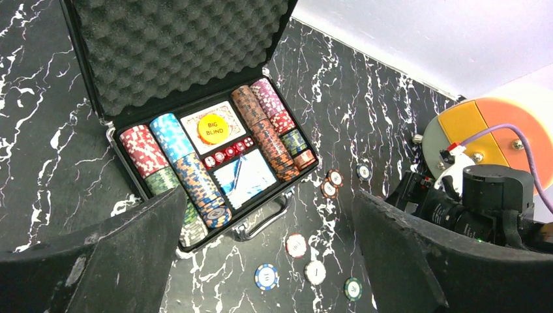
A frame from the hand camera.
Compared with point (159, 247), is point (231, 271) closer to the camera?
A. Yes B. No
B
Compared with point (216, 75), is point (456, 83) closer to the camera?
A. Yes B. No
B
Compared with point (83, 105), is point (300, 184) closer to the camera?
A. Yes B. No
B
Quick one: depth of point (287, 16)?
A. 43.9 cm B. 22.0 cm
A
If you stretched a string from point (456, 83) straight to point (216, 75), how long would it be?
A. 46.8 cm B. 210.5 cm C. 77.3 cm D. 127.5 cm
C
